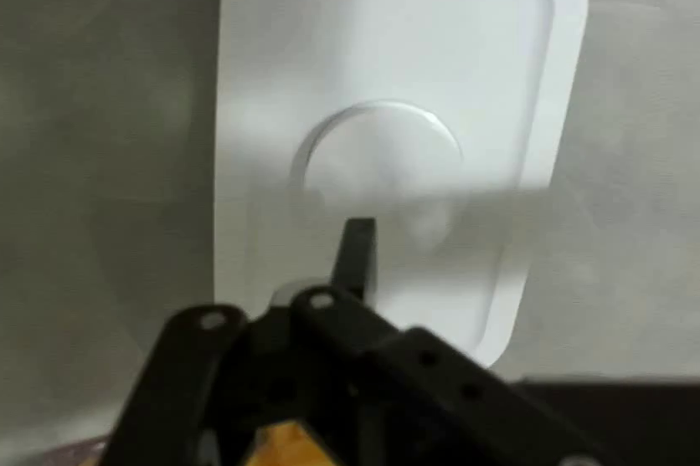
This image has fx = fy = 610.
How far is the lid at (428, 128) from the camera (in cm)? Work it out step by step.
Actual span ≈ 10.6 cm
Opposite edges: (217, 82), (556, 156)
Apparent span = sqrt((556 - 217)^2 + (156 - 82)^2) = 347 px
Distance from the camera = focal length * actual span / apparent span = 610 * 10.6 / 347 = 18.6 cm
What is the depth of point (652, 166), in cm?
24.2
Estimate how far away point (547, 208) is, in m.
0.24
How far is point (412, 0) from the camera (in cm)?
18.1
